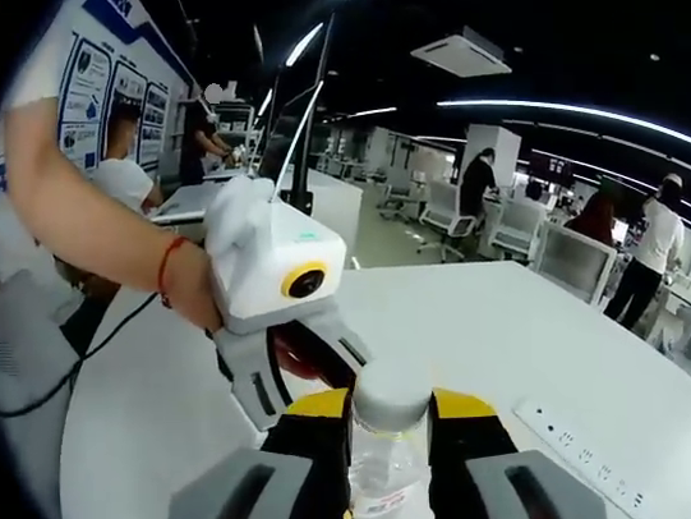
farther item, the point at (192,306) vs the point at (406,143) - The point at (406,143).
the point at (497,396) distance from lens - 0.283 metres.
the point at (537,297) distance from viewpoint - 0.591 metres.
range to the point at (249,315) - 0.128 metres.
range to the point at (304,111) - 0.424 metres.
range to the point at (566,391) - 0.272 metres.
